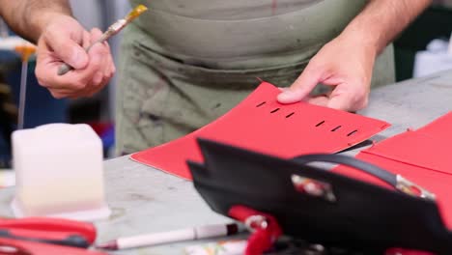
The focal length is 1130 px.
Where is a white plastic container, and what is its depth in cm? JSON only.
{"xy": [59, 173], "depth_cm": 117.7}
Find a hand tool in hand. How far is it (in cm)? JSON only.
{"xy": [109, 33], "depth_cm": 143.8}
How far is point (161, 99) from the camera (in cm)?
172.9
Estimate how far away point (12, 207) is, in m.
1.239
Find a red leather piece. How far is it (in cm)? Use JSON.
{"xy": [268, 132], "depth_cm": 140.3}
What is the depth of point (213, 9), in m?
1.633
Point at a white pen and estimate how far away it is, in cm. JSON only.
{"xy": [171, 237], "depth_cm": 116.9}
